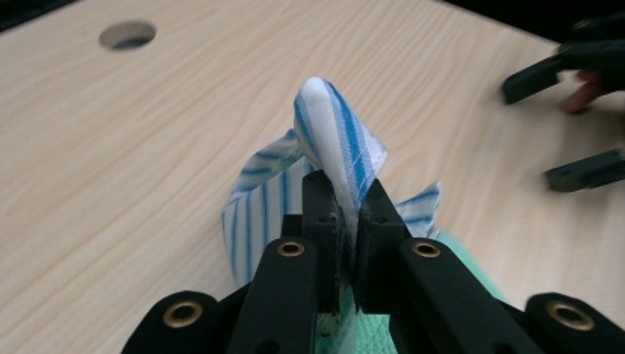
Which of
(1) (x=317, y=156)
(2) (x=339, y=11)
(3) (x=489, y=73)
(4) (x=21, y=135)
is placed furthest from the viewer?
(2) (x=339, y=11)

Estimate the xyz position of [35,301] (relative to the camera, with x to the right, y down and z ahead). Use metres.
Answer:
(-0.142, 0.064, 0.165)

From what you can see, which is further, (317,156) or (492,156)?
(492,156)

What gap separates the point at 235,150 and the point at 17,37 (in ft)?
0.79

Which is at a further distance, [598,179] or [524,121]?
[524,121]

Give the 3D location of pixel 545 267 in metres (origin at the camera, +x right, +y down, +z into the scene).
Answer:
(0.138, 0.053, 0.195)

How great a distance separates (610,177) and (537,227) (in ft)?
0.17

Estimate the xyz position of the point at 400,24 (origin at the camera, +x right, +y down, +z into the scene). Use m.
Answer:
(0.088, -0.153, 0.331)

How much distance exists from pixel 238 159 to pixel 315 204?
147mm

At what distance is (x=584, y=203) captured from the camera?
0.22 meters

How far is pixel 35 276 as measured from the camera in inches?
6.79

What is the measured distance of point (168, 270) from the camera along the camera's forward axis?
179 millimetres

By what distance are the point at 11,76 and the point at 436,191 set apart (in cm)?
33.7

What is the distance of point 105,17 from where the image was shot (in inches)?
12.30

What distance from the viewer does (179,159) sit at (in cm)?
22.1

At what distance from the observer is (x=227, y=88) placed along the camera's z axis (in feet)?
0.87

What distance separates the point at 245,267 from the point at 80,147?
0.497ft

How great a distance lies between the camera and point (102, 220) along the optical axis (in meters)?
0.19

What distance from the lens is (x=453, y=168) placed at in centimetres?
23.2

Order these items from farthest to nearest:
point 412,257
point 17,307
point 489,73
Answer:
1. point 489,73
2. point 17,307
3. point 412,257

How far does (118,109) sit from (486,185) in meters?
0.27

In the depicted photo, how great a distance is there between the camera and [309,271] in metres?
0.07

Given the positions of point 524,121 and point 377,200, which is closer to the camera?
point 377,200
